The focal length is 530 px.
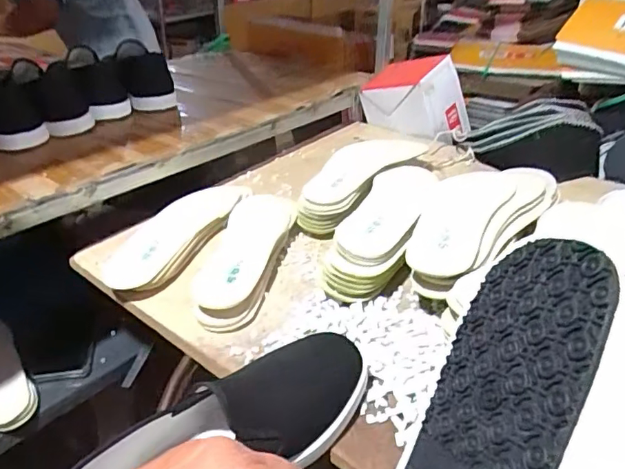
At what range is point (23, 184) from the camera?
0.624 m

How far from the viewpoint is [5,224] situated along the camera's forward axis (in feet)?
1.888

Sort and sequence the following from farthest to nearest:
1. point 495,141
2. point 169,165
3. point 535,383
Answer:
1. point 495,141
2. point 169,165
3. point 535,383

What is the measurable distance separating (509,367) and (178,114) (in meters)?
0.771

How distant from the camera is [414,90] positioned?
877 millimetres

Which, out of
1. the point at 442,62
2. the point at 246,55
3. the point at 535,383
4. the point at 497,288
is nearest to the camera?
the point at 535,383

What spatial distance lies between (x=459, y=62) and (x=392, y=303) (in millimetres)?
924

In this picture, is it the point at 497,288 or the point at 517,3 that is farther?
the point at 517,3

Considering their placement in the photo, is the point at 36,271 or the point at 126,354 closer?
the point at 126,354

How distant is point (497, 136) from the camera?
30.96 inches

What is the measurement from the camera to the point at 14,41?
1.391 meters

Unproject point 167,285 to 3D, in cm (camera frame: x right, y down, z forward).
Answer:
(-16.8, 6.0, 60.5)

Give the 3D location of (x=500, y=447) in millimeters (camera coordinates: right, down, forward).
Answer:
(59, 67, 168)

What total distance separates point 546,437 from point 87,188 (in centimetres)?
60.5

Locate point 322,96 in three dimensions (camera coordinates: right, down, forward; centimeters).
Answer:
(1.8, -24.4, 93.2)

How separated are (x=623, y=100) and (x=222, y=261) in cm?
70.2

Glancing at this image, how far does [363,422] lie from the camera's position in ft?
1.453

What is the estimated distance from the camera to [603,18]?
0.903 meters

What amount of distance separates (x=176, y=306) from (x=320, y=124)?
484 millimetres

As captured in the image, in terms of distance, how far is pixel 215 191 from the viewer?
760mm

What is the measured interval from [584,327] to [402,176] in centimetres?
56.1

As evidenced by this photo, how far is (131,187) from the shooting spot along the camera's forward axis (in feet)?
2.213

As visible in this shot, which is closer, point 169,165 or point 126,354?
point 169,165
